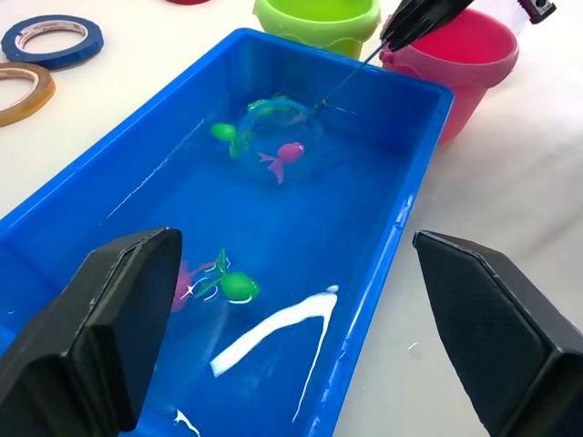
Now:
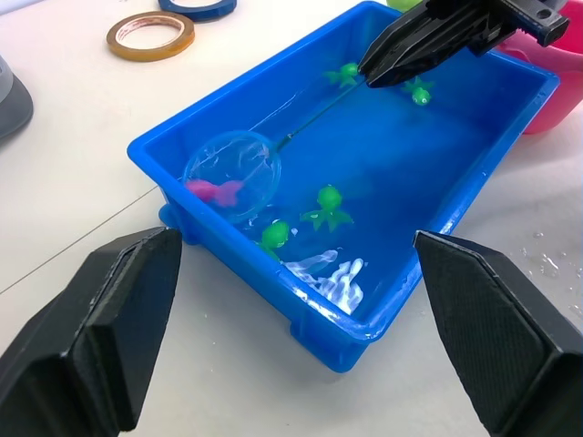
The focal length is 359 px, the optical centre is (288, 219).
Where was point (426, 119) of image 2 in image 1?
[342, 159]
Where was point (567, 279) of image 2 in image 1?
hidden
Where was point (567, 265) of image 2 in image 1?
hidden
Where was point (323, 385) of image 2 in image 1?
out of view
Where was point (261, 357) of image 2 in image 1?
out of view
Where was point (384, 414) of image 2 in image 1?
out of view
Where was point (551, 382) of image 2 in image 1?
on the gripper
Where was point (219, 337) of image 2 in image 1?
out of view
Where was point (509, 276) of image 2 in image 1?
on the gripper
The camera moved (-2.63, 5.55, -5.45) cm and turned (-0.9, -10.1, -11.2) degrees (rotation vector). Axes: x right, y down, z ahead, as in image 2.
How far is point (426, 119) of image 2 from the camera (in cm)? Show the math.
Same point in image 1: (342, 159)
Lens distortion: small
Corrected for the turn = (342, 159) rotated by (0.9, 10.1, 11.2) degrees = (421, 169)
Parallax in y = 169 − 119 = 50 px
Pixels from centre = 169 − 219 = -50 px
Depth = (focal length × move down − pixels from centre × move ahead) / parallax = (359 × 5.55 − (-50) × (-5.45)) / 50 = (1992.45 − 272.5) / 50 = 1719.95 / 50 = 34.4 cm
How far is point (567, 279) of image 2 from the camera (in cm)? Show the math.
Same point in image 1: hidden, so can't triangulate
Estimated depth ≈ 26.6 cm
